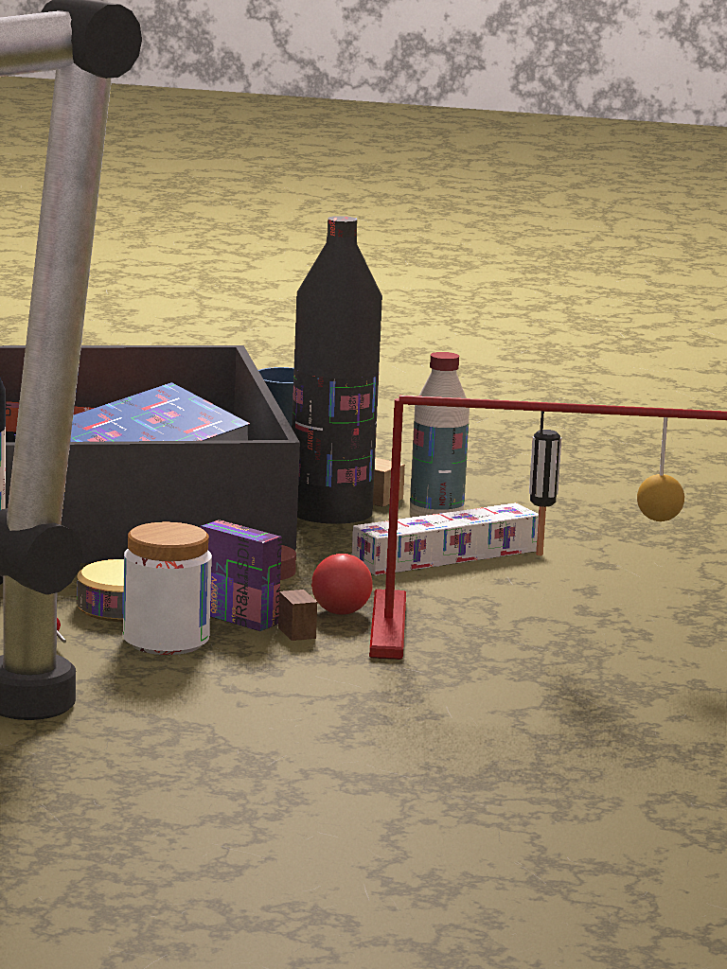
Taking depth into account, what's the distance between the surface at (397, 467) and the block at (297, 614)? Tell me briefly. Roughly 16 centimeters.
For the log: distance between the jar at (167, 589) and the box at (448, 537)? Tell me briefly. Best guess: 39 centimeters.
Where along the depth axis is the block at (297, 614), counting from the camera? Answer in a sentence. It's roughly 239 centimeters from the lens.
What is the Euclidean distance between the ball at (661, 498) and the surface at (326, 296)? Answer in a sentence. It comes to 48 centimeters.
whether the ball at (661, 498) is farther from the viewer than the surface at (21, 900) yes
Tell me how far into the scene the surface at (376, 628) sits, measured from the camera. Answer in a sentence. It's about 240 centimeters away.
From this vantage point, how far off is the jar at (167, 589)? Tell me briefly. Depth: 232 centimeters.
Depth to the surface at (235, 634), please. Tell me briefly. Approximately 240 centimeters.
